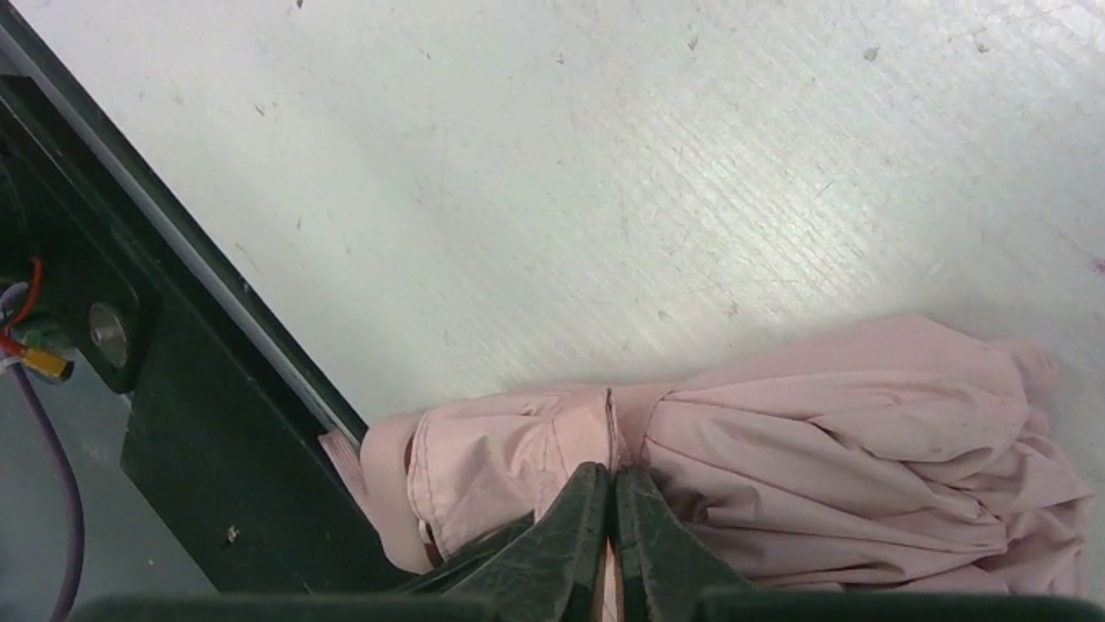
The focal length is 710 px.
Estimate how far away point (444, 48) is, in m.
0.194
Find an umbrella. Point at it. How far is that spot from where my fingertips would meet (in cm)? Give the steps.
Where the fingertips would meet: pixel (608, 479), depth: about 14.9 cm
Umbrella: pixel (868, 434), depth: about 13.6 cm
Ahead = object depth - fingertip depth = 13.6 - 14.9 = -1.3 cm
Right of the fingertips: about 5.0 cm
Down from the fingertips: about -1.0 cm
Distance = sqrt(ahead^2 + right^2 + down^2) = sqrt((-1.3)^2 + 5.0^2 + (-1.0)^2) = 5.3 cm
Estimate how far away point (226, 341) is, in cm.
28.8
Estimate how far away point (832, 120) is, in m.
0.149
